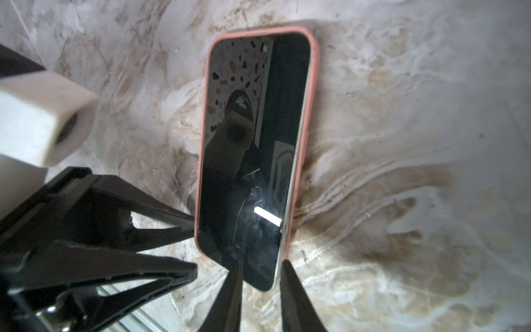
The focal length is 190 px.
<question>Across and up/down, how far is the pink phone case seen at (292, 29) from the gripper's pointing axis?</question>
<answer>Right: 0.7 inches, up: 4.1 inches.</answer>
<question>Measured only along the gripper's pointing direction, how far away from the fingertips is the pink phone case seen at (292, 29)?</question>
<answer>2.2 inches.</answer>
